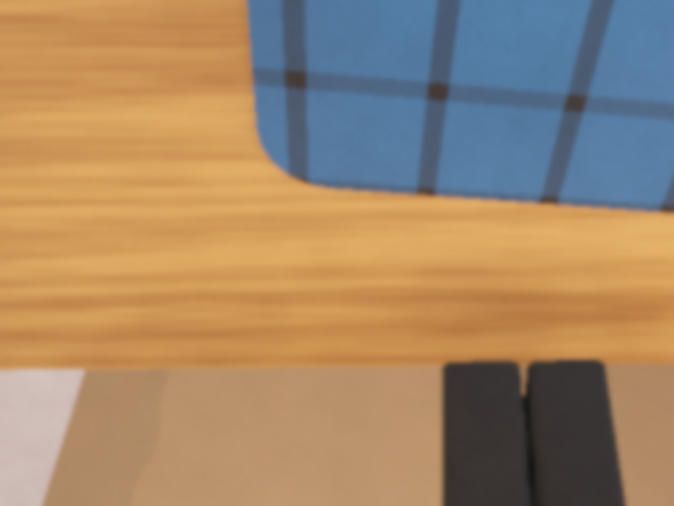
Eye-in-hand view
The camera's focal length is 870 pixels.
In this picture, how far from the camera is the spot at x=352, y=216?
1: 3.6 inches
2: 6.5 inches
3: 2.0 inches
2
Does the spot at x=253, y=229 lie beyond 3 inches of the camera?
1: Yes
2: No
1
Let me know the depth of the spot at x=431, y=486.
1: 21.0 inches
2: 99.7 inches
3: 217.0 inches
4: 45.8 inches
1
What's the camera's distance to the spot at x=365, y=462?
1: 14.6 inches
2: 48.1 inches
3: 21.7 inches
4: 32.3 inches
3
